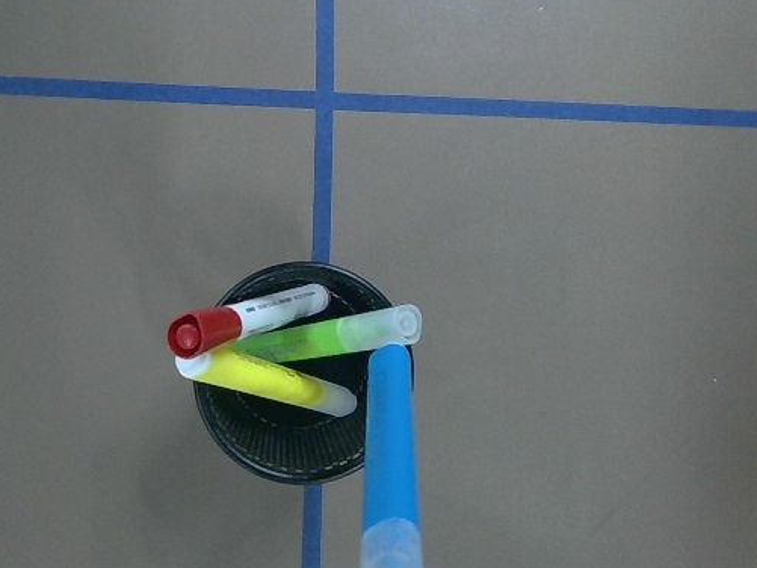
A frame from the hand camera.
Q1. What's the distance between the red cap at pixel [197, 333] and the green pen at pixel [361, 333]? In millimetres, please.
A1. 66 millimetres.

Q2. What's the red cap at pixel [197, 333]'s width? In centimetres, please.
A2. 1.4 centimetres.

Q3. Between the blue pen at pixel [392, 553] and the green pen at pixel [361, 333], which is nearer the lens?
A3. The blue pen.

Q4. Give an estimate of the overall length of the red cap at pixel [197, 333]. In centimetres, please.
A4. 2.8 centimetres.

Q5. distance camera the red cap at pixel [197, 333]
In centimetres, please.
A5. 25.3 centimetres.

